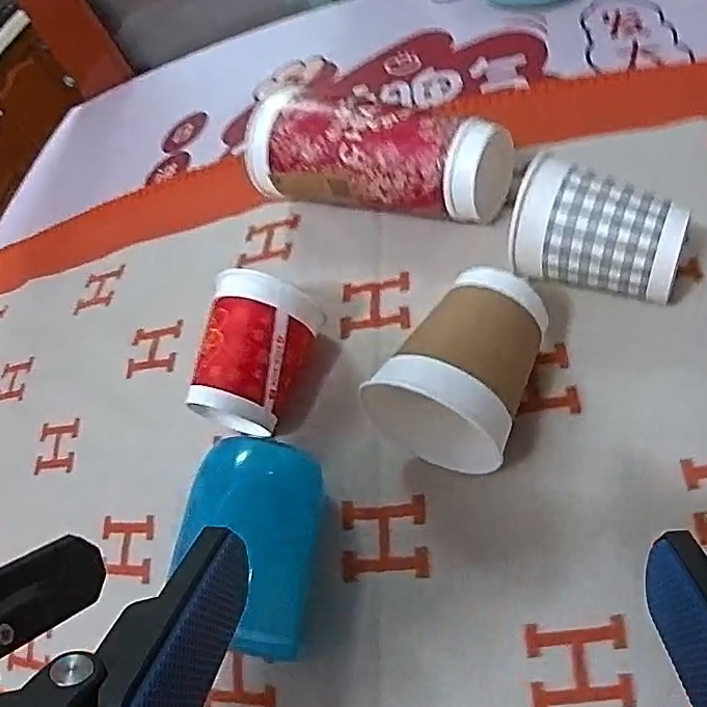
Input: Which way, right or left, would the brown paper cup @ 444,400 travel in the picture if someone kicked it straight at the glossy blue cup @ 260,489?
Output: left
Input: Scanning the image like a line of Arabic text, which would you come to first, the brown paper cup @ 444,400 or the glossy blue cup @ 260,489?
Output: the brown paper cup
